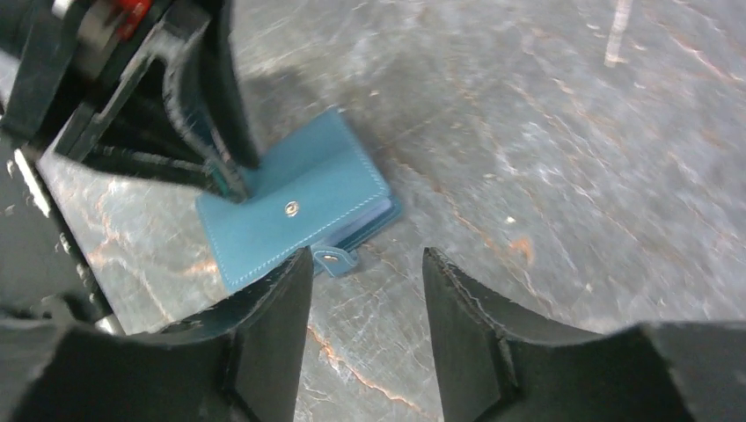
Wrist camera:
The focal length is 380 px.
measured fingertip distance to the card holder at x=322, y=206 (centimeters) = 7.0
